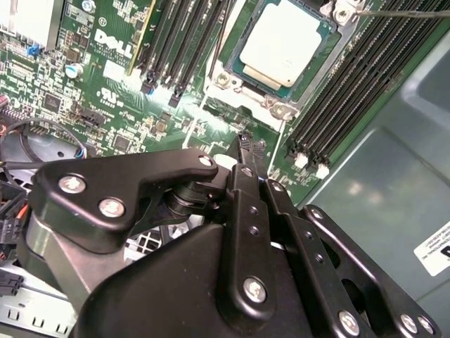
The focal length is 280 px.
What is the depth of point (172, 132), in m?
0.221
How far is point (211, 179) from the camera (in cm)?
11.7
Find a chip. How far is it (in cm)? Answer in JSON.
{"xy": [285, 43], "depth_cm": 17.8}
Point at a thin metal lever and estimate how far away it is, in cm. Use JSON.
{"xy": [402, 14], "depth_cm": 13.3}
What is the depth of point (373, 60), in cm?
18.7
